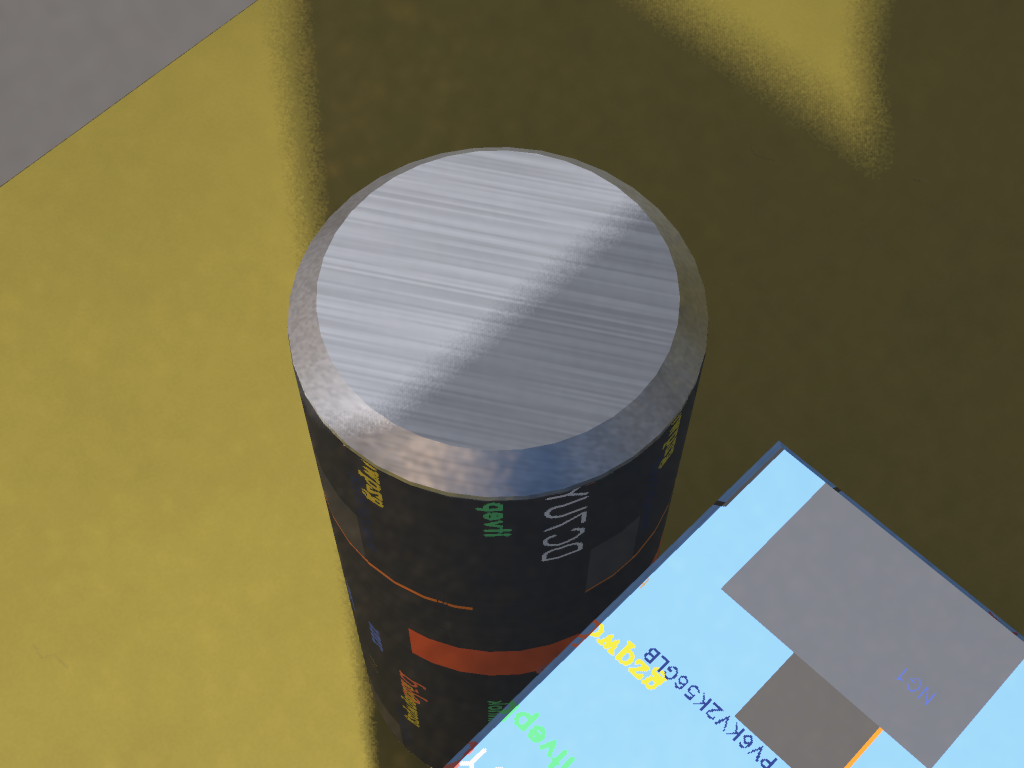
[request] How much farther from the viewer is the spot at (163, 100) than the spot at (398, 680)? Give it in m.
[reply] By about 0.130 m.
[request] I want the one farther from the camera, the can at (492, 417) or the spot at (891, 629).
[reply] The can at (492, 417) is farther.
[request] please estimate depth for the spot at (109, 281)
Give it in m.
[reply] Its depth is about 0.336 m.
